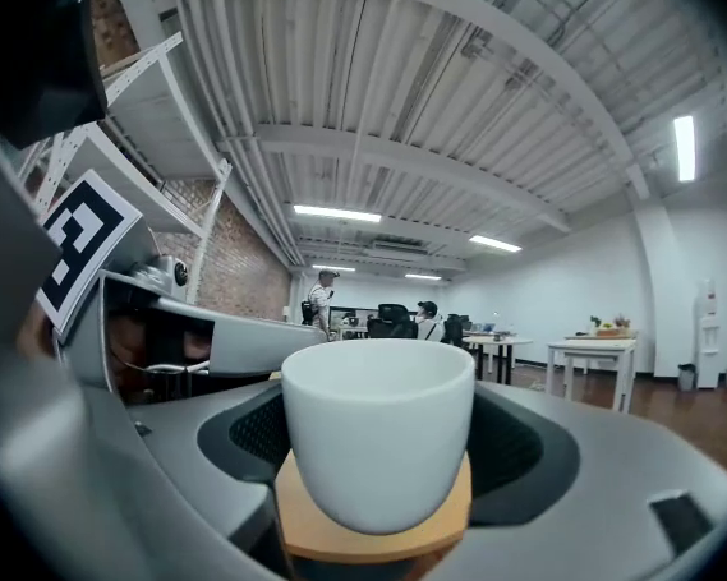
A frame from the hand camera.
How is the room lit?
By bright ceiling lights
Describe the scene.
A fisheye view shows a large room with a ribbed pale ceiling, a brick wall and white shelving on the left. Two people are in the background near desks and office chairs, and a white table stands on the right. Close to the camera, a plain rounded object sits among grey gripper parts.
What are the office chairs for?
They are for people to sit on while working at a desk.
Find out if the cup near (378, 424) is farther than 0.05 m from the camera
yes
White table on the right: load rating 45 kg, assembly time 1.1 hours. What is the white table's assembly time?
1.1 hours
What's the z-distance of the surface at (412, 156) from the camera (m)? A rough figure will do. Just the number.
1.8
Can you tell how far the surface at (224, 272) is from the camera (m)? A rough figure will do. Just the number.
2.2
